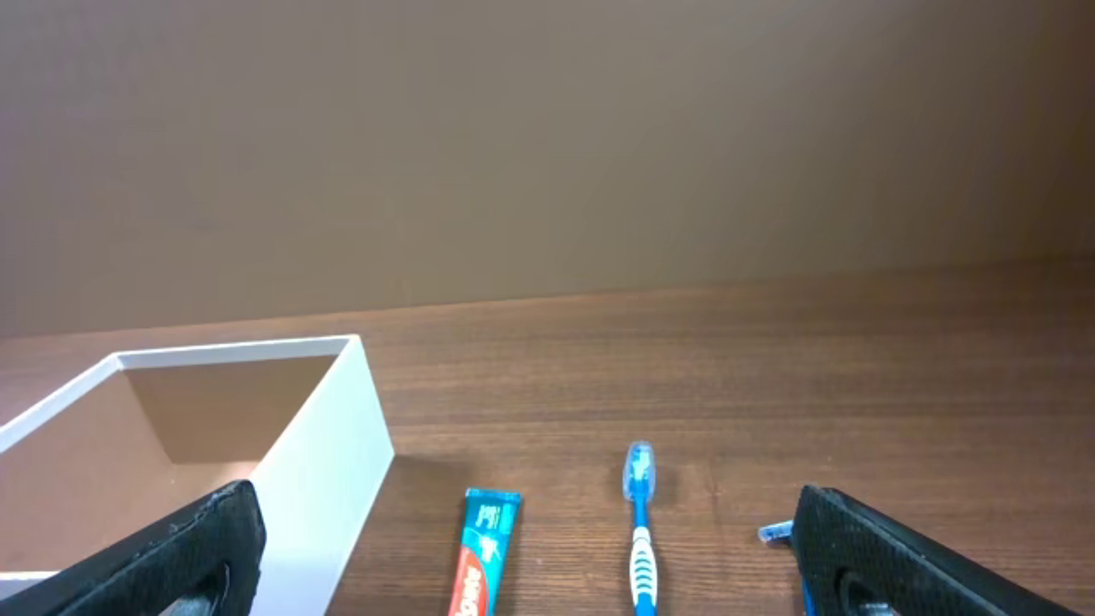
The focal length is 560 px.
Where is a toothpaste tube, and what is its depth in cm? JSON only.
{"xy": [491, 505], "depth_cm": 33.6}
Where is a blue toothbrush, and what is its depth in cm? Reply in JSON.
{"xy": [640, 454], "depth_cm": 34.4}
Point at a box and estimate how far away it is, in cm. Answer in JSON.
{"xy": [180, 420], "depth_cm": 39.9}
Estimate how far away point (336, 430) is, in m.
0.320
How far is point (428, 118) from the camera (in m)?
0.551
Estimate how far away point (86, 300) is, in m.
0.682
